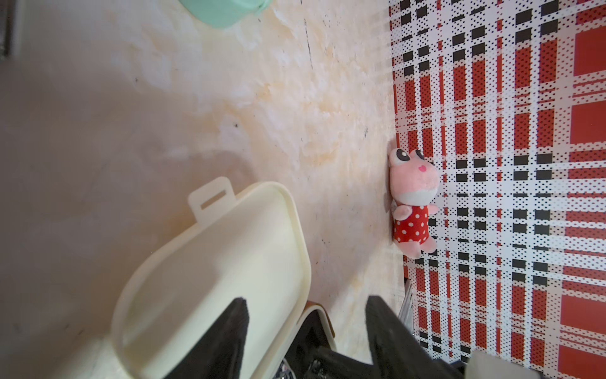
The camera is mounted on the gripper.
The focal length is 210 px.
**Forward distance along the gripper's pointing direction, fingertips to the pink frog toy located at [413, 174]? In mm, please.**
305

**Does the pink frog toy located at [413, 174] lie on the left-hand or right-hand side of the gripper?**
right

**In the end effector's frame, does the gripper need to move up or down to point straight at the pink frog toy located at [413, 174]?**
down

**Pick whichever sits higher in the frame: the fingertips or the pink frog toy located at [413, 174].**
the pink frog toy located at [413, 174]

